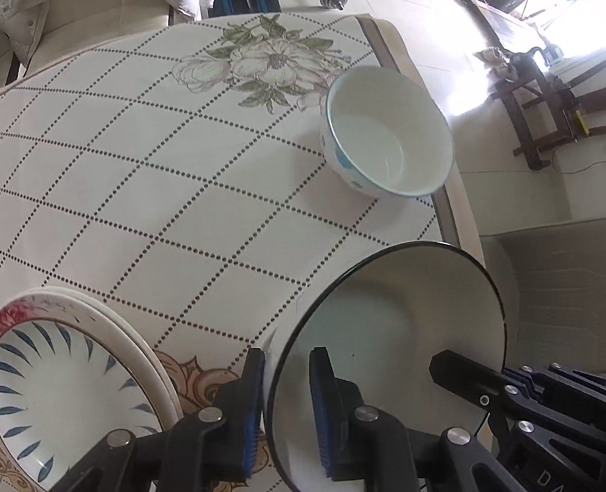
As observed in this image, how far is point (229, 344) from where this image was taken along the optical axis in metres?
0.229

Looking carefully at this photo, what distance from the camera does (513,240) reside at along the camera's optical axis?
66.5 centimetres

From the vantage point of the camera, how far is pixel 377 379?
14.4cm

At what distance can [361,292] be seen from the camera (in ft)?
0.450

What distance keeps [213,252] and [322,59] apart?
230mm

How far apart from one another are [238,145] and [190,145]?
0.137 feet

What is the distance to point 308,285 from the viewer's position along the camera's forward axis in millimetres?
251

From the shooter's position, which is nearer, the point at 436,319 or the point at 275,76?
the point at 436,319

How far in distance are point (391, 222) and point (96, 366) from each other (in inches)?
11.14

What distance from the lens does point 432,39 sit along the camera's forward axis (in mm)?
1337

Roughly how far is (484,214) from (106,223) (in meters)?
1.473

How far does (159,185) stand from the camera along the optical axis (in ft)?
0.746

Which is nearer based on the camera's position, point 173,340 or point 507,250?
point 173,340

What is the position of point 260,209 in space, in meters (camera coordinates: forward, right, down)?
(0.247, -0.035, -0.030)

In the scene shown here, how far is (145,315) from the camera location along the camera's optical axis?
21.4 centimetres

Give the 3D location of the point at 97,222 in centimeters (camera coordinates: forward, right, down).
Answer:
(21.0, -17.0, -2.4)

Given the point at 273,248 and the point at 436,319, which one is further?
the point at 273,248
